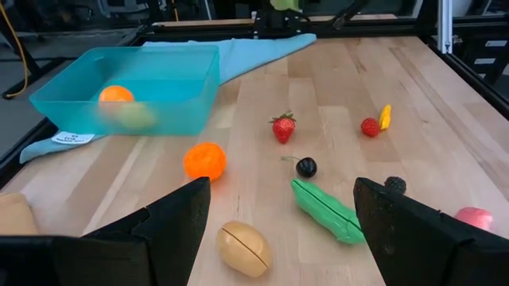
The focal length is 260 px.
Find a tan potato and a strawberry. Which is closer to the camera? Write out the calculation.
Tan potato: at (241, 242), depth: about 22.1 cm
Strawberry: at (283, 123), depth: about 35.8 cm
Compare the depths: 22.1 < 35.8
Answer: tan potato
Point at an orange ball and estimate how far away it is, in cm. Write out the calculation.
Pixel: (205, 156)
Endpoints: (184, 162), (226, 162)
Apparent size = 226 - 184 = 42 px
True size: about 5.0 cm
Depth = focal length * true size / apparent size = 260 * 5.0 / 42 = 31.0 cm
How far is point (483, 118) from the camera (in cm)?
38.8
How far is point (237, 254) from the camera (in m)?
0.219
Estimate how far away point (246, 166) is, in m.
0.338
